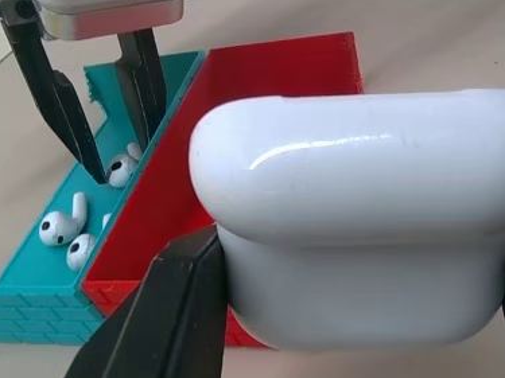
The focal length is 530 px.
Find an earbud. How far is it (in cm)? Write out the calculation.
Position in the image: (58, 229)
Opposite edges: (42, 240), (86, 206)
Size in the image = √((86 − 42)² + (240 − 206)²) = 56 px
True size ≈ 2.2 cm
Depth = focal length × true size / size in the image = 530 × 2.2 / 56 = 20.8 cm
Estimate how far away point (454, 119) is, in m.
0.075
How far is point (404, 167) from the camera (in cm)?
7.3
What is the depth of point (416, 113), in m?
0.075
